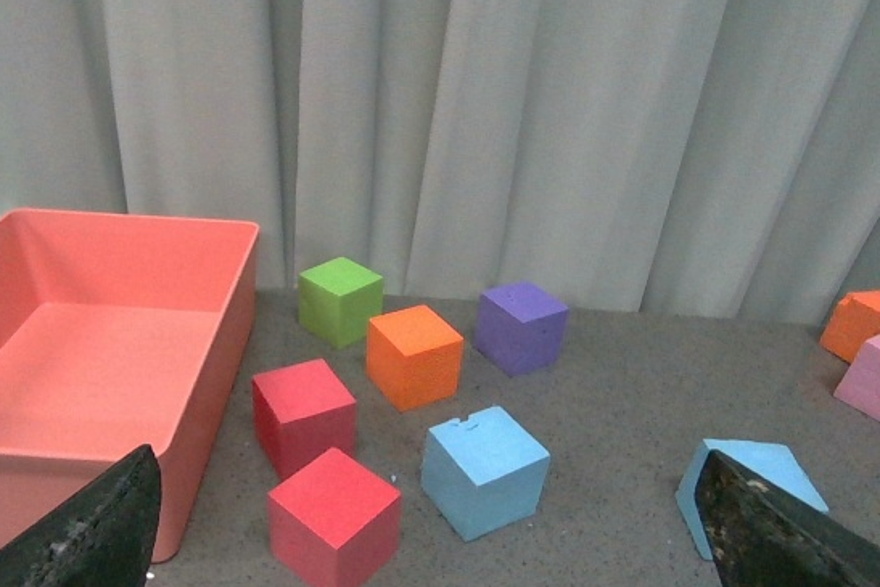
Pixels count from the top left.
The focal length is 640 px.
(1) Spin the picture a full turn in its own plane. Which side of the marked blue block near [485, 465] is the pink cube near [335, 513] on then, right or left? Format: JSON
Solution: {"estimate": "left"}
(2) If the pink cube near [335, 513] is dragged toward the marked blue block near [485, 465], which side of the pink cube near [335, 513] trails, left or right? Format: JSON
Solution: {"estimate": "left"}
